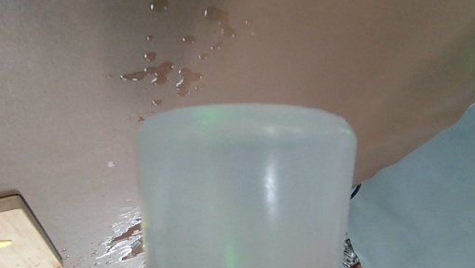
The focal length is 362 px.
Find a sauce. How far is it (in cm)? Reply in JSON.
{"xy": [248, 248], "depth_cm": 10.5}
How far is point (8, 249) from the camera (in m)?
0.45
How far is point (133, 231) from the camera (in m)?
0.65
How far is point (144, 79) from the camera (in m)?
0.28
